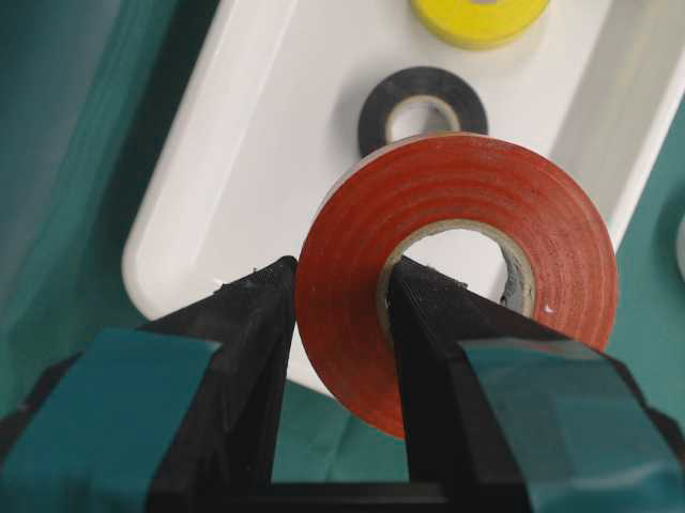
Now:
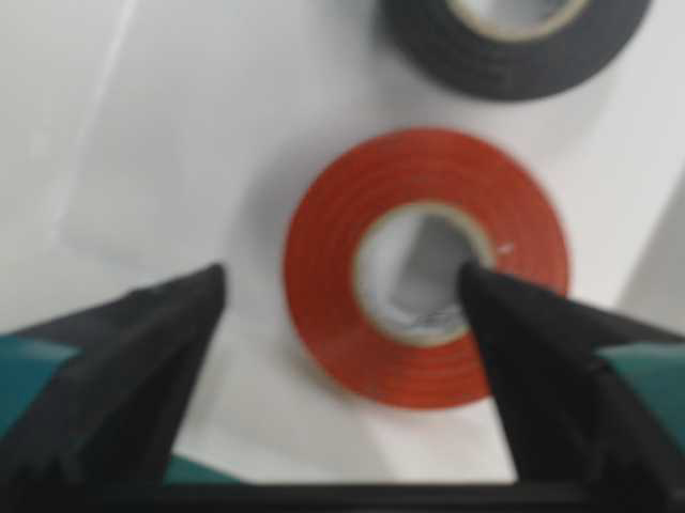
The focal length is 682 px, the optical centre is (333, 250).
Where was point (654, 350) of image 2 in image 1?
on the gripper
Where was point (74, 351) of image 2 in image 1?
on the gripper
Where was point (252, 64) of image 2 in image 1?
[290, 184]
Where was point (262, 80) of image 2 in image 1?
[296, 192]
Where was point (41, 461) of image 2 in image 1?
on the gripper
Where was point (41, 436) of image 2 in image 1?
on the gripper
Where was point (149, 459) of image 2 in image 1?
on the gripper
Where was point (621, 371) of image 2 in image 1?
on the gripper
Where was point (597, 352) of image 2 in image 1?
on the gripper
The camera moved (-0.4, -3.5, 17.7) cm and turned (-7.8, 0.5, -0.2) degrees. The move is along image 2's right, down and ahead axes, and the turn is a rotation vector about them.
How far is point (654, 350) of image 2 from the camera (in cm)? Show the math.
Match in image 1: it moves with the camera, so can't triangulate
Depth by eye ≈ 10.1 cm
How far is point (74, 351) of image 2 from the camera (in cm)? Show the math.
Match in image 1: it moves with the camera, so can't triangulate
Depth by eye ≈ 10.1 cm
